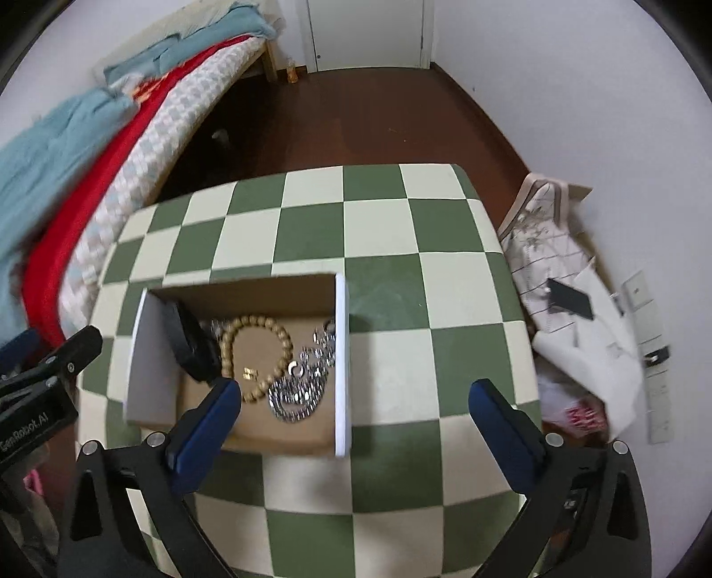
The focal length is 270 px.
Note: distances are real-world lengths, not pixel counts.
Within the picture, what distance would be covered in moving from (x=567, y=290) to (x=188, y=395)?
0.70 meters

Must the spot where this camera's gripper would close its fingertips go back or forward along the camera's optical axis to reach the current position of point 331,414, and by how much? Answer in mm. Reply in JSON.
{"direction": "forward", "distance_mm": 81}

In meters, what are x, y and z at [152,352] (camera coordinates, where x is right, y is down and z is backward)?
(-0.175, 0.044, -0.189)

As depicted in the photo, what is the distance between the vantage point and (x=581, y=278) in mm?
504

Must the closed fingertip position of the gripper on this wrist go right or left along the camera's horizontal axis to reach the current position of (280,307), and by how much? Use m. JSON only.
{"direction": "left", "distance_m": 0.064}

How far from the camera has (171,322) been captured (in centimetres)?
19.2

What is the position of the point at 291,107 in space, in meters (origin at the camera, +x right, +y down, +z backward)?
(-0.348, -1.087, -1.223)

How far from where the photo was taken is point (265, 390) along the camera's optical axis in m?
0.21

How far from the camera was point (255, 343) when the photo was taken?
0.24 metres

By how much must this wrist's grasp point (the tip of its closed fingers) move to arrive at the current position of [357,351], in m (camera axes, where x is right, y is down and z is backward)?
(0.002, 0.005, -0.102)

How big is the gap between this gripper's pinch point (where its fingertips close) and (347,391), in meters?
0.03

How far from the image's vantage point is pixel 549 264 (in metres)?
0.52

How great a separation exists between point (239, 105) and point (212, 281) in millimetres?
1810

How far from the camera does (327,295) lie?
20.9 centimetres

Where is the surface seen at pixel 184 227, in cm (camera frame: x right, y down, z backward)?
(-22.6, -10.0, -30.7)

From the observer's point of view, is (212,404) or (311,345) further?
(311,345)

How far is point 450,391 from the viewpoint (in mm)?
212

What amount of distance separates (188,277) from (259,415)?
177 mm

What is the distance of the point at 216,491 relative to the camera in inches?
7.13

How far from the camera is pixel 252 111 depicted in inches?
49.38

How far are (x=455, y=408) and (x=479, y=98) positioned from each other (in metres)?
1.54

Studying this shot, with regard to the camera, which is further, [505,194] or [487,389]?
[505,194]

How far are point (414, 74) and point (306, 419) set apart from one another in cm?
215.7

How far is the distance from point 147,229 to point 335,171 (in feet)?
0.96

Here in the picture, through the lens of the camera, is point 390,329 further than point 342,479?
Yes

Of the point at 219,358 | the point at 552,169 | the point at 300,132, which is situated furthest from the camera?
the point at 300,132

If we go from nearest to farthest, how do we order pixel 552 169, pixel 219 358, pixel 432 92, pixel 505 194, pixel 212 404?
pixel 212 404, pixel 219 358, pixel 552 169, pixel 505 194, pixel 432 92
